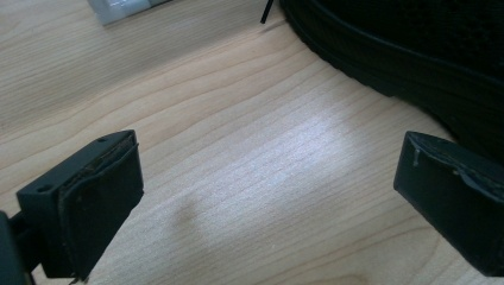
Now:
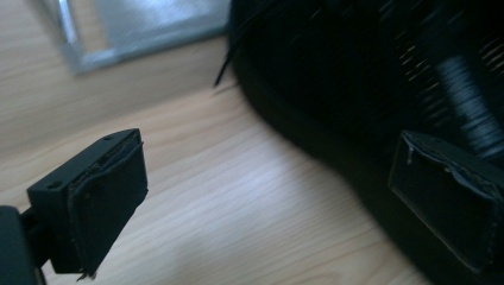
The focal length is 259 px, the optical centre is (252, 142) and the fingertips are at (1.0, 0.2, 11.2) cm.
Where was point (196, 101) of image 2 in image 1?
[243, 41]
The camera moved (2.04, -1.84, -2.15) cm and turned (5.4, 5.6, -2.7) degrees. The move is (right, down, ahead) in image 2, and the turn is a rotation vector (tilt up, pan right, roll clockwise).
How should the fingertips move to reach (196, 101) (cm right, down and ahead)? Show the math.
Same point in image 1: (243, 41)
Lens distortion: small
With the camera's turn undone = (243, 41) rotated by (-5.4, -5.6, 2.7) degrees = (222, 67)
Shift in y = 67 − 101 = -34 px
Pixels from centre = 67 − 142 = -75 px
Depth = (focal length × move down − pixels from centre × move ahead) ÷ shift = (259 × (-1.84) − (-75) × (-2.15)) ÷ (-34) = (-476.56 − 161.25) ÷ (-34) = -637.81 ÷ (-34) = 18.8 cm
Right of the camera = (x − centre x) × depth ÷ focal length = (196 − 252) × 18.8 ÷ 259 = -4.1 cm
Down from the camera = (y − centre y) × depth ÷ focal length = (101 − 142) × 18.8 ÷ 259 = -3.0 cm
Offset = (right, down, depth) − fingertips = (-4.1, -3.0, 18.8) − (1.0, 0.2, 11.2) = (-5.1, -3.2, 7.6) cm
Between the fingers? no
